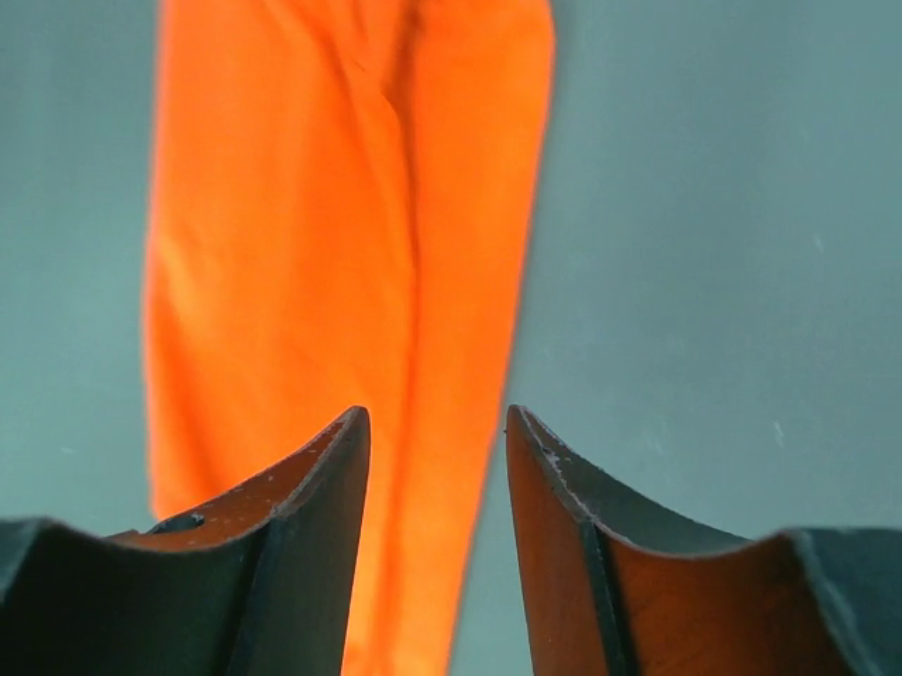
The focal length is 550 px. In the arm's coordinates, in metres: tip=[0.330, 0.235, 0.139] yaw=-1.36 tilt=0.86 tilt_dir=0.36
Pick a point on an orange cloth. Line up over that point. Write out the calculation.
Orange cloth: at (346, 154)
Going straight down, the gripper lands at: (479, 381)
Error right in the image ≈ -0.061 m
Error up in the image ≈ 0.104 m
Image right, in the arm's axes = (cos(yaw), sin(yaw)) = (cos(-1.36), sin(-1.36)) = (0.209, -0.978)
Image up, in the arm's axes = (-sin(yaw), cos(yaw)) = (0.978, 0.209)
Move = error right × image right + error up × image up = -0.061 × (0.209, -0.978) + 0.104 × (0.978, 0.209) = (0.089, 0.081) m
Goal = tip + move = (0.330, 0.235) + (0.089, 0.081) = (0.419, 0.316) m
Length of the move = √(0.089² + 0.081²) = 0.120 m
Lined up to begin with (within 0.02 m)? 0.120 ≥ 0.02, so no
